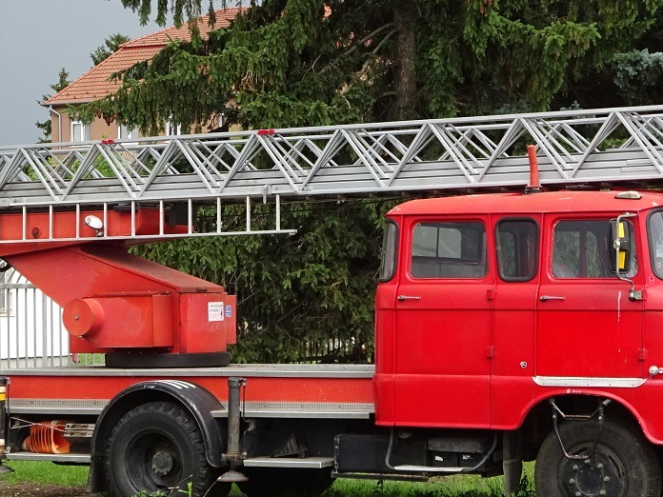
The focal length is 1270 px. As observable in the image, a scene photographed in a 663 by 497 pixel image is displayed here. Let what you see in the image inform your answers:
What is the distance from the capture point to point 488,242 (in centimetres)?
1015

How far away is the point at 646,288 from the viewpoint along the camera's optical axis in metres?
9.42

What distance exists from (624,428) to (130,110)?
11135mm

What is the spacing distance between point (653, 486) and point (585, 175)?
288cm

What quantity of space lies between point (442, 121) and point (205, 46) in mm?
8887

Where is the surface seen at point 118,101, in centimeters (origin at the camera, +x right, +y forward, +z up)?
(-310, 1876, 214)

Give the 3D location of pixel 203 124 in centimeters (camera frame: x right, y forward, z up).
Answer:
(-190, 1911, 185)

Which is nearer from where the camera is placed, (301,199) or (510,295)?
(510,295)

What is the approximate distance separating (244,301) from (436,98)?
416 cm

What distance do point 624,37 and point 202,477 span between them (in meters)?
9.78

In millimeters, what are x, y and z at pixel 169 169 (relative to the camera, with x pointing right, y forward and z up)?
(-1598, 12671, 775)

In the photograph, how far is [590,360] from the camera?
958 cm

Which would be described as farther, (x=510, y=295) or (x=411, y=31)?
(x=411, y=31)

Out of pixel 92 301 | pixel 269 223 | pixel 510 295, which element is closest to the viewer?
pixel 510 295

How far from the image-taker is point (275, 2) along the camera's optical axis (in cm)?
1978

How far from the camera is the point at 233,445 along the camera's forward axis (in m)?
10.8

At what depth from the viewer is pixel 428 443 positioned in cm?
1034

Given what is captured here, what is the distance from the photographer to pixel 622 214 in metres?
9.53

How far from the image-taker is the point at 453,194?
1158cm

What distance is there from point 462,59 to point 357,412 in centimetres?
902

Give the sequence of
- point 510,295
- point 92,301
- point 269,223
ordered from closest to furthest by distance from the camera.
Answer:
point 510,295 → point 92,301 → point 269,223

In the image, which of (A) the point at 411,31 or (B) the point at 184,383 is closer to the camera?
(B) the point at 184,383

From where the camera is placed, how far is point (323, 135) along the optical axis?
12263 millimetres
